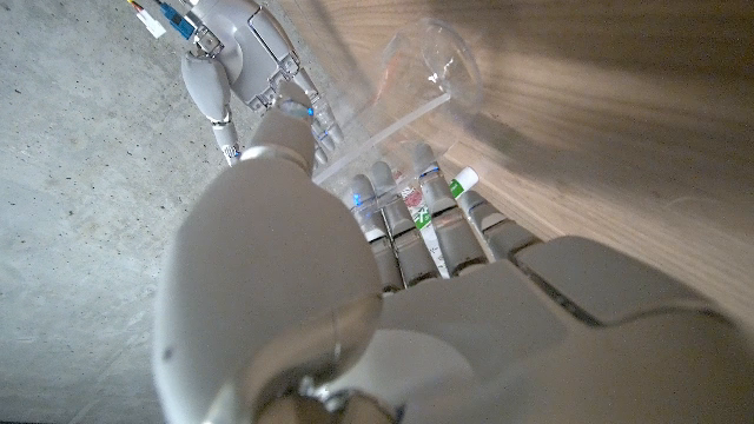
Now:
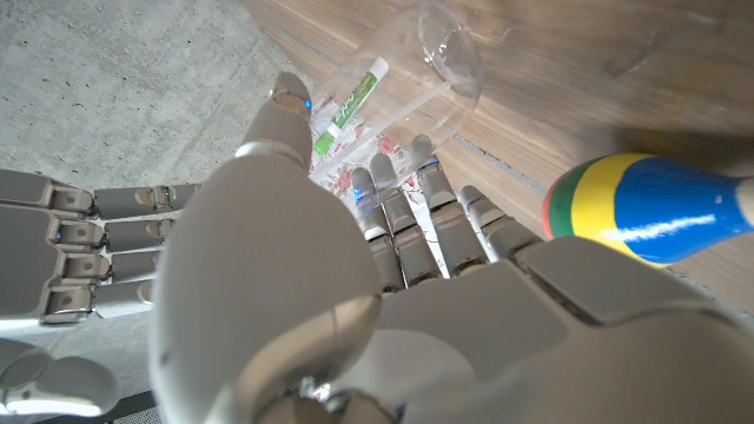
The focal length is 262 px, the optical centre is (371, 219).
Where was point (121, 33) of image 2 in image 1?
[252, 115]
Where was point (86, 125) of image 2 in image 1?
[206, 177]
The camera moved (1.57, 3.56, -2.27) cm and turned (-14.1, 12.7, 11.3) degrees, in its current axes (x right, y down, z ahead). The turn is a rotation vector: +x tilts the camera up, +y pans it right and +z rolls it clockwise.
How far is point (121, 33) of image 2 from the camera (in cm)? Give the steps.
Same point in image 1: (252, 115)
Lens distortion: small, but non-square pixels can throw off triangulation
Estimated depth: about 56.3 cm
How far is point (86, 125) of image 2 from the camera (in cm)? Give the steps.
Same point in image 1: (206, 177)
Lens distortion: small, but non-square pixels can throw off triangulation
Estimated depth: about 61.3 cm
